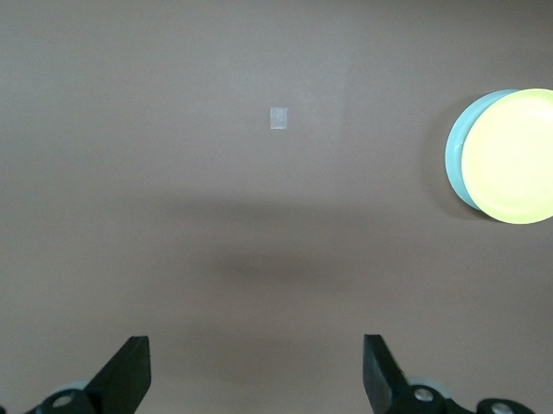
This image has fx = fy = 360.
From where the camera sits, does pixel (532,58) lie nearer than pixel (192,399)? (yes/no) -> Yes
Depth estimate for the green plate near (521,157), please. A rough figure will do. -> ~506 millimetres
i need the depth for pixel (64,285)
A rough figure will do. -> ~567 millimetres
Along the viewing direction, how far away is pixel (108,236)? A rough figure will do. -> ~553 millimetres
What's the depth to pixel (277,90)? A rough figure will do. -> ~512 millimetres
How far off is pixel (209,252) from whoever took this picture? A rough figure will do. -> ~554 millimetres
